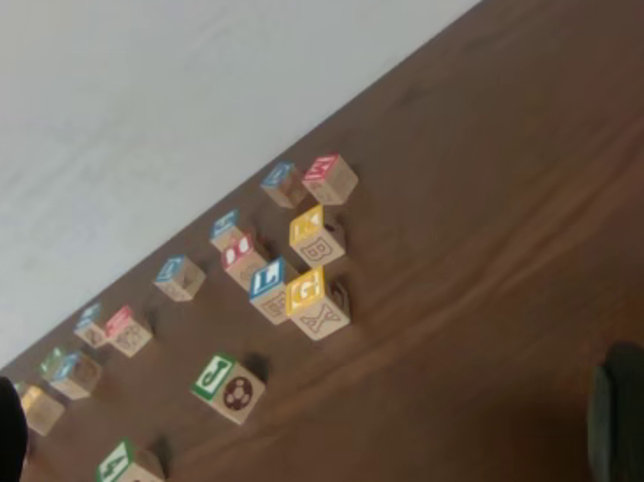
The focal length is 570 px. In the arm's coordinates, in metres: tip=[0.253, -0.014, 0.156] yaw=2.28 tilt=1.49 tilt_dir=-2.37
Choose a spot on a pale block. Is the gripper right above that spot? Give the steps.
Pale block: at (228, 388)
Where the gripper would land: below the image
Error right in the image ≈ -0.155 m
Error up in the image ≈ 0.187 m
Image right, in the arm's axes = (cos(yaw), sin(yaw)) = (cos(2.28), sin(2.28)) = (-0.651, 0.759)
Image up, in the arm's axes = (-sin(yaw), cos(yaw)) = (-0.759, -0.651)
Move = error right × image right + error up × image up = -0.155 × (-0.651, 0.759) + 0.187 × (-0.759, -0.651) = (-0.041, -0.239) m
Target = tip + move = (0.253, -0.014) + (-0.041, -0.239) = (0.212, -0.253) m
Length of the move = √((-0.041)² + (-0.239)²) = 0.242 m
Lined up (within 0.02 m)? 0.242 ≥ 0.02, so no
